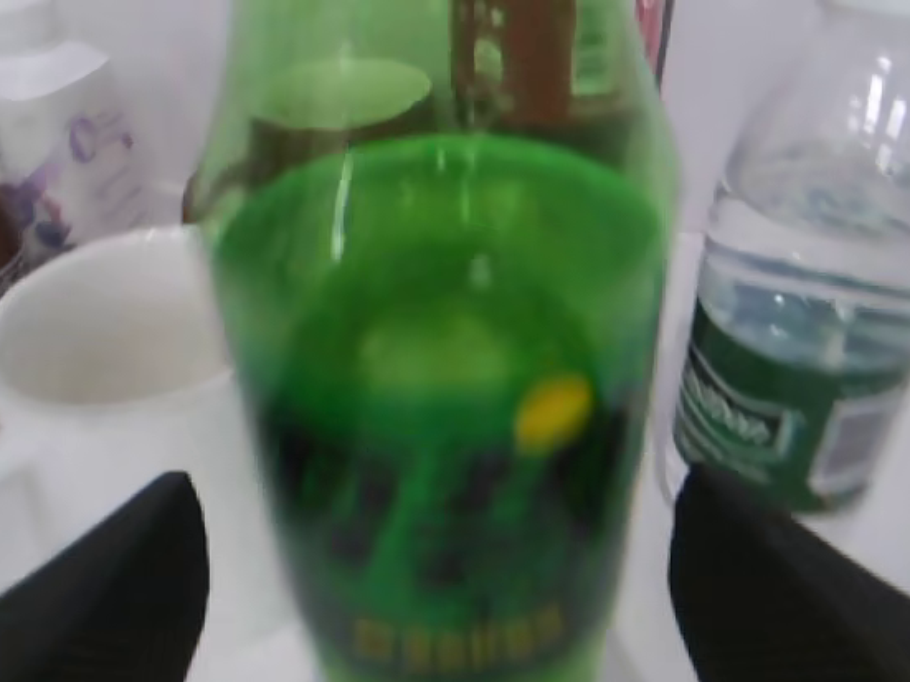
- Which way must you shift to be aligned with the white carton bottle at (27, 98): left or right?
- Left.
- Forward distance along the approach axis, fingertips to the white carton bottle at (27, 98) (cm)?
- Around 28.5cm.
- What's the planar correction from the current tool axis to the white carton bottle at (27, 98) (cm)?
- 18.0cm left, 2.9cm up.
